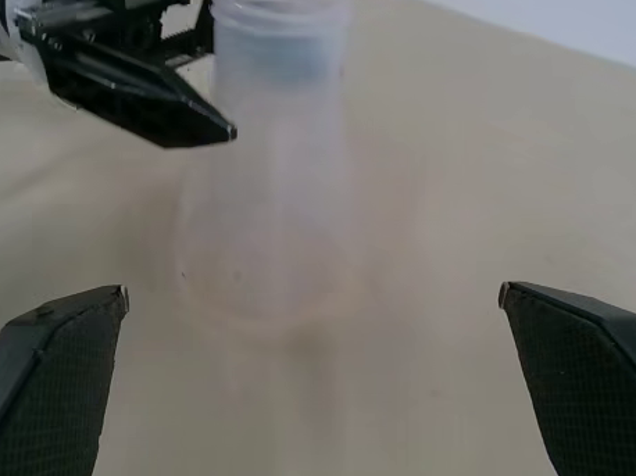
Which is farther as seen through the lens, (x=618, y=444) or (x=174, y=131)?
(x=174, y=131)

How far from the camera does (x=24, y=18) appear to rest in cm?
19.4

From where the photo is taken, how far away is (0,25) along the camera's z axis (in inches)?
9.36

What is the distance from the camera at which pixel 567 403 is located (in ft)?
0.264

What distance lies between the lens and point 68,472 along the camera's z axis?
0.070 m

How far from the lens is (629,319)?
0.250ft

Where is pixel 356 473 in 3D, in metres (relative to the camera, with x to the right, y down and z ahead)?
(0.013, 0.083, 0.189)

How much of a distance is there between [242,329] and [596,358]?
18.3 centimetres

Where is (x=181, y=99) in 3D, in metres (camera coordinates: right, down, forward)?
(-0.046, -0.046, 0.183)

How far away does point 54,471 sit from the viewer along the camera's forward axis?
6.6 cm

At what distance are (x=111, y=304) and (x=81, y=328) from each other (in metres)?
0.014

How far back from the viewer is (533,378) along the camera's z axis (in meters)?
0.092

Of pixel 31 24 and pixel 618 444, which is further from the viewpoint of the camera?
pixel 31 24

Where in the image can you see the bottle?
(272,174)

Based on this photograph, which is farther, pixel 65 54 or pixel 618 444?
pixel 65 54

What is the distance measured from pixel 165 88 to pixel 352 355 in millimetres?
131

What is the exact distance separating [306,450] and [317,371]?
0.126 ft

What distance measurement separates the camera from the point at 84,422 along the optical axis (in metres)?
0.077
